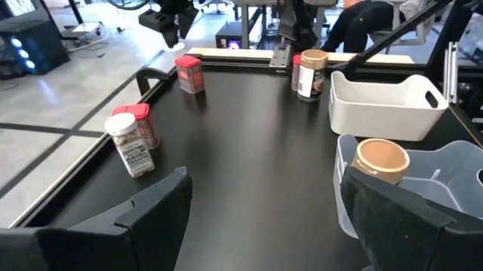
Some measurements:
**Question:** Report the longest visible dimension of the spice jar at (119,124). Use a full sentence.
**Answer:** End to end, the spice jar at (119,124) spans about 115 millimeters.

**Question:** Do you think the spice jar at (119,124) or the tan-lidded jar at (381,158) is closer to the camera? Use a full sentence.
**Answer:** Of the tan-lidded jar at (381,158) and the spice jar at (119,124), the one nearer the lens is the tan-lidded jar.

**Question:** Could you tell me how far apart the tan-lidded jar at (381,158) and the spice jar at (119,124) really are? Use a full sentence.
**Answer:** The Euclidean distance from the tan-lidded jar at (381,158) to the spice jar at (119,124) measures 384 millimeters.

